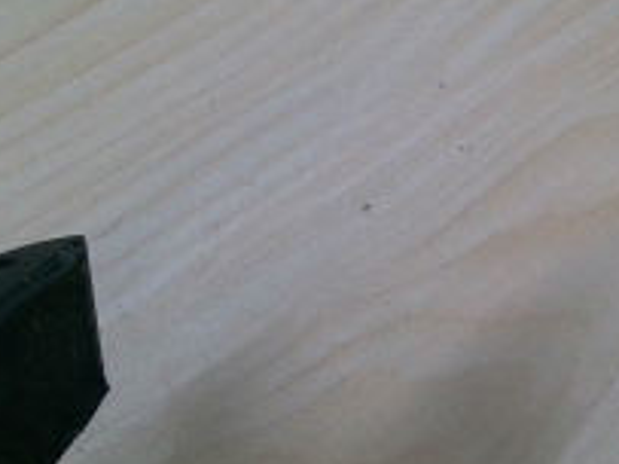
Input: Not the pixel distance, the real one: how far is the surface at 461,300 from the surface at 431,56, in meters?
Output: 0.056 meters
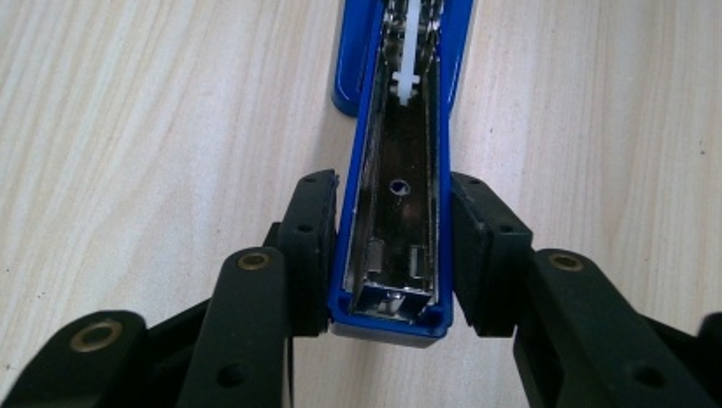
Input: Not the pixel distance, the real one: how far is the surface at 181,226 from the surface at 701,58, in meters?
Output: 0.237 meters
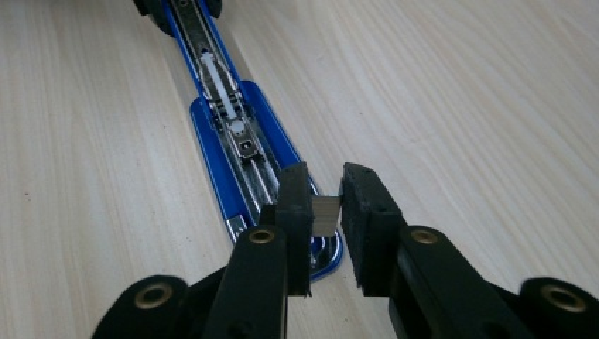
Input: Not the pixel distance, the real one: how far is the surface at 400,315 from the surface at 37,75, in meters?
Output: 0.275 meters
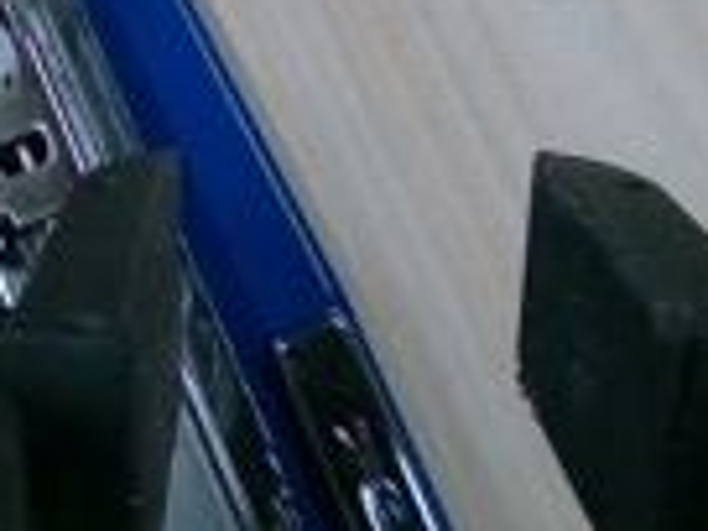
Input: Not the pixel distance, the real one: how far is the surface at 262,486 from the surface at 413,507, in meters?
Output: 0.018 meters
